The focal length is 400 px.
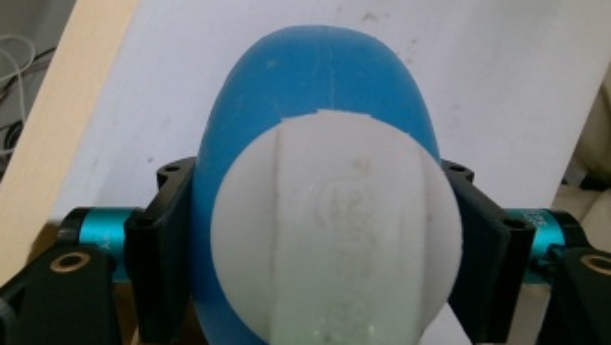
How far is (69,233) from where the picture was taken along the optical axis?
79 millimetres

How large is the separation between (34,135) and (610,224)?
28.54 inches

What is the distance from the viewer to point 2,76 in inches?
46.52

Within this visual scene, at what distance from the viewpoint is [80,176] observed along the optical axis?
453 millimetres

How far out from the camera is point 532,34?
43.3 centimetres

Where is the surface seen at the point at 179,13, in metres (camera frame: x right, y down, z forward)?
(-0.146, -0.184, 0.457)

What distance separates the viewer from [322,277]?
57 millimetres

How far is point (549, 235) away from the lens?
86 millimetres

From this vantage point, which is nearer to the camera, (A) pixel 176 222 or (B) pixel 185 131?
(A) pixel 176 222

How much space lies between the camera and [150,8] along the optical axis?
460 millimetres

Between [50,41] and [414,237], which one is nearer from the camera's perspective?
[414,237]

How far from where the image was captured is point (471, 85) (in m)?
0.432

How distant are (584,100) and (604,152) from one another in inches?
7.60

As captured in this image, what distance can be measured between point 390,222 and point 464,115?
406 mm

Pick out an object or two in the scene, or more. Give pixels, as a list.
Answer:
- bottle (318, 122)

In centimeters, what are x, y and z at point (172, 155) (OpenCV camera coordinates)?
(-15.1, -1.9, 44.6)

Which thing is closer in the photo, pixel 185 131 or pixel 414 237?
pixel 414 237

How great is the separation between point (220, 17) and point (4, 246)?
381 millimetres
